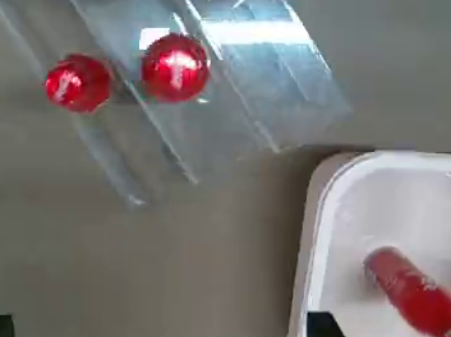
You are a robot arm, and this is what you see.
Is the basket at x=314, y=232 less than 20 cm from the gripper's fingertips? Answer yes or no.
=> no
